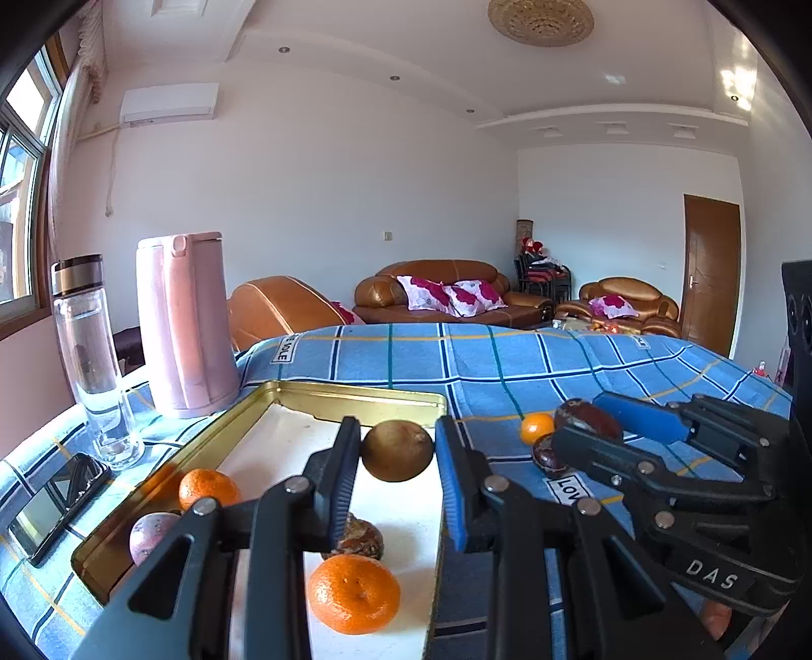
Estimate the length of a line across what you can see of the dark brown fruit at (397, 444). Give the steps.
Real span ≈ 2.4 cm
Edge pixels: (397, 420), (397, 482)
Span in the image = 482 − 420 = 62 px
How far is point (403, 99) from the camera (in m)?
2.556
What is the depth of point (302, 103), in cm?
198.3
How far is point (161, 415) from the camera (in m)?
0.319
